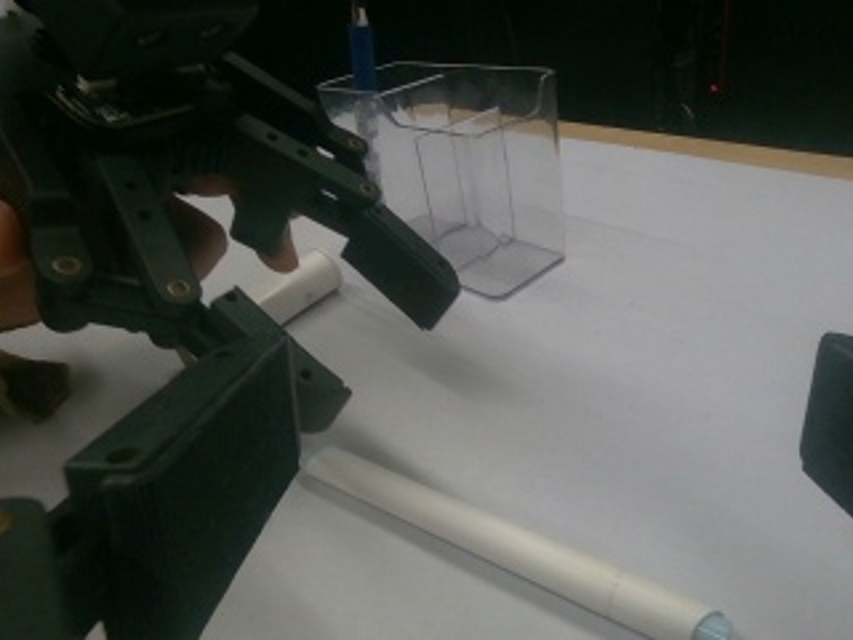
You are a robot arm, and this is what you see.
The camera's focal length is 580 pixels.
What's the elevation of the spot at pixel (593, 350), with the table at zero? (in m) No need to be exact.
0.00 m
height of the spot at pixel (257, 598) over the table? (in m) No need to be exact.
0.00 m
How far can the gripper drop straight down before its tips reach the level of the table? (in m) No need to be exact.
0.09 m
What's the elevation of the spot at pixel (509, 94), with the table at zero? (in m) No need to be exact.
0.09 m
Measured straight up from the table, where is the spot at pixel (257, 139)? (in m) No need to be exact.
0.11 m
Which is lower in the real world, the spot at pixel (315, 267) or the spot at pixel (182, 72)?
the spot at pixel (315, 267)
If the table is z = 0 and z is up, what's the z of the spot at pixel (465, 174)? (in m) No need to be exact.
0.07 m
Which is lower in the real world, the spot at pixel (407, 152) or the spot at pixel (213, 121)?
the spot at pixel (407, 152)
